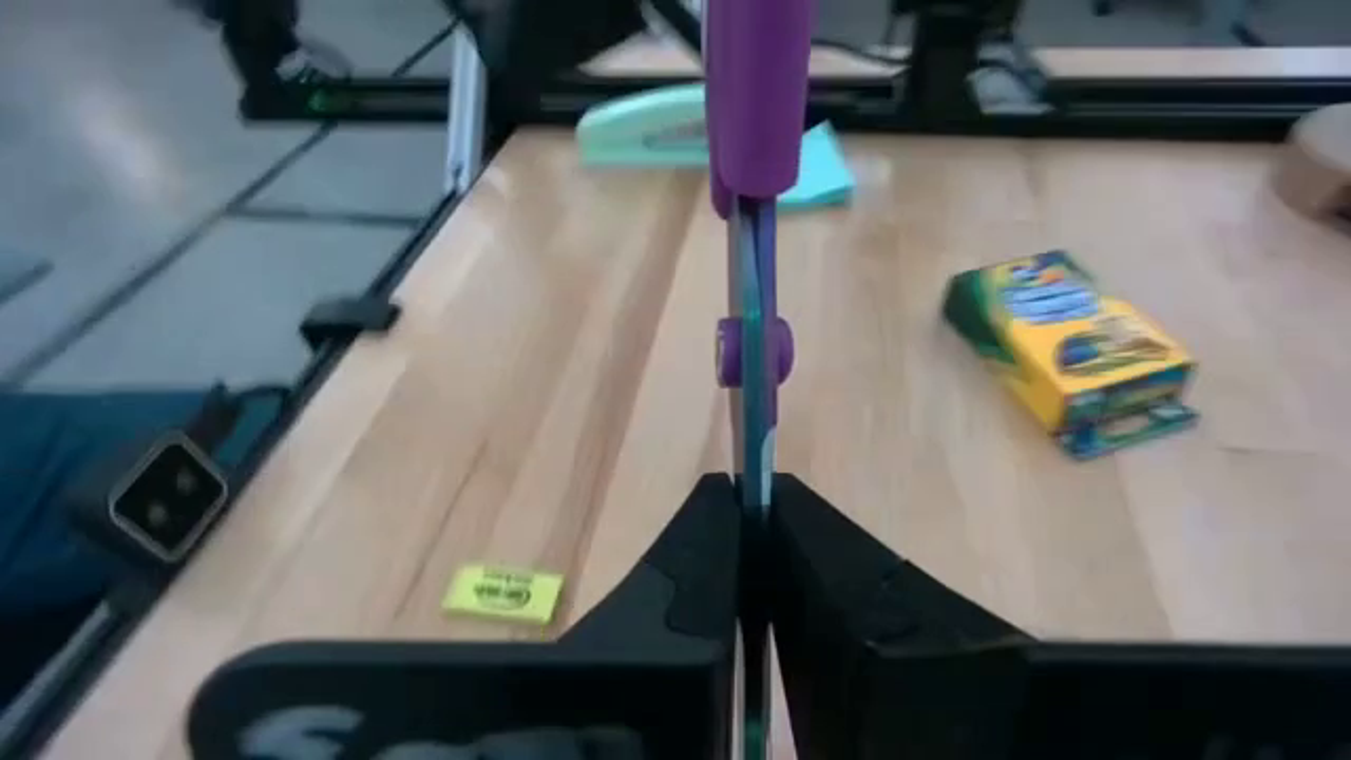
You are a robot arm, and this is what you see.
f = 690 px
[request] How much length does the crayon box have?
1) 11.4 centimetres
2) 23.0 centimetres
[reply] 1
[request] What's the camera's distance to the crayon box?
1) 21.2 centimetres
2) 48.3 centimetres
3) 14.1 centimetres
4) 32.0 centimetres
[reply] 4
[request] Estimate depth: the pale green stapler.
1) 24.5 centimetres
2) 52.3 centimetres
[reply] 2
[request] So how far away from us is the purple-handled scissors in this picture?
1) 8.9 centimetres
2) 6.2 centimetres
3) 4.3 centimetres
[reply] 1
